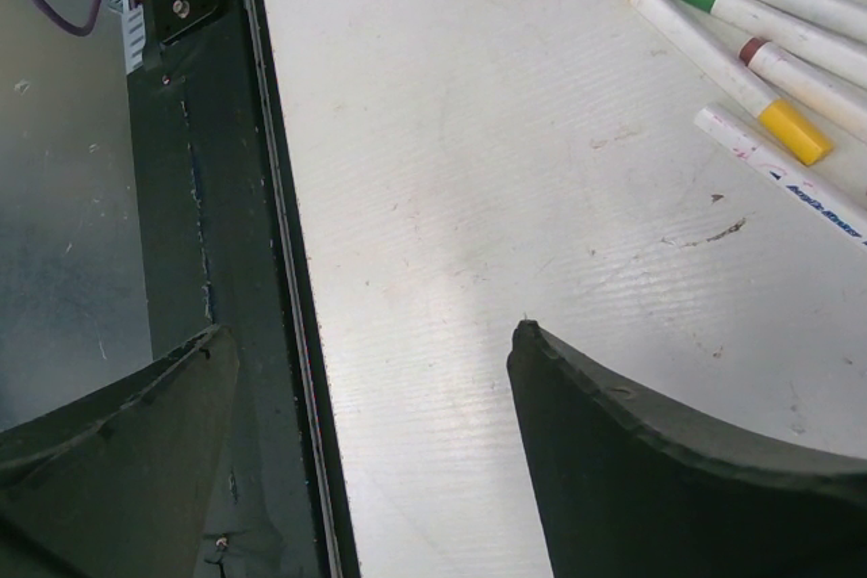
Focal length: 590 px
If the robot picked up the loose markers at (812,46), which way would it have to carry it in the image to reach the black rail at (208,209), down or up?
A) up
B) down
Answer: B
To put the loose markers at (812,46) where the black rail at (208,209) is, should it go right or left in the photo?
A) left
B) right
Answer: A
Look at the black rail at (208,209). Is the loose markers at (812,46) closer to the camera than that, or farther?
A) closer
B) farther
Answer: A
